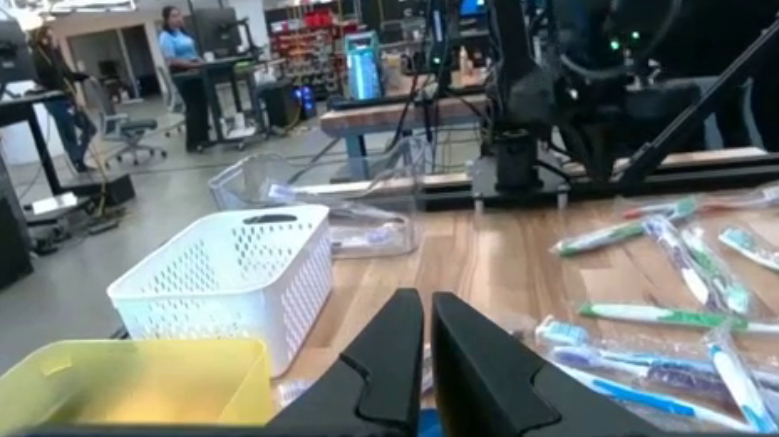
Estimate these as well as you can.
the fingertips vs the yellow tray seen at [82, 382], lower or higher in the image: higher
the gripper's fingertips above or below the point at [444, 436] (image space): above
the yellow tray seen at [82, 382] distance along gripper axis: 25.7 cm
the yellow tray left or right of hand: left
